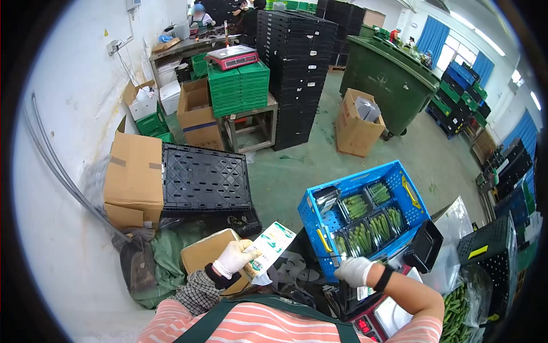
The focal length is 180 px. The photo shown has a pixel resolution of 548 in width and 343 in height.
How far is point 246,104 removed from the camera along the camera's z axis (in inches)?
45.59

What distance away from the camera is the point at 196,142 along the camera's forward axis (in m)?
1.293

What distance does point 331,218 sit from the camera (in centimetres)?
83.6

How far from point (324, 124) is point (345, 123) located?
1.494 feet

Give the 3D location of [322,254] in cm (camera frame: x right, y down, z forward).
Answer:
(17.4, 33.4, 65.0)

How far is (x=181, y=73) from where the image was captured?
1.998 m

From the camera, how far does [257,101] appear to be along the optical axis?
1.178 meters

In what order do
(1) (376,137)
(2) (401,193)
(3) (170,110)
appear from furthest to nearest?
(3) (170,110) → (1) (376,137) → (2) (401,193)

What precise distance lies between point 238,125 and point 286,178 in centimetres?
86.9

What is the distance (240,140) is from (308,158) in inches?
28.80

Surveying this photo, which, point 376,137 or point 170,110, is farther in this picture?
point 170,110

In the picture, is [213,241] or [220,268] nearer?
[220,268]

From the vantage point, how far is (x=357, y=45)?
146.0 cm

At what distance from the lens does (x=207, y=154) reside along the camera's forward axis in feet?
3.319

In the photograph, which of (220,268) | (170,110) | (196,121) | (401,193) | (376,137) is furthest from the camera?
(170,110)

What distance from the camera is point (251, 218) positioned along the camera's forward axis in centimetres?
124.9

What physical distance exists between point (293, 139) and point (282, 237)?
1.415 meters

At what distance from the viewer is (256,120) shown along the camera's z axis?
6.136 ft

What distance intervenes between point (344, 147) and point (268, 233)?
1576 millimetres

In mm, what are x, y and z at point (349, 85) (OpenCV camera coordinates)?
(923, -1174, 2008)

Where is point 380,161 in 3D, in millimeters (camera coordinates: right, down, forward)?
(1203, -135, 1868)

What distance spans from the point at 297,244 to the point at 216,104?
1.169m

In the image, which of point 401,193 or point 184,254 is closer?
point 184,254
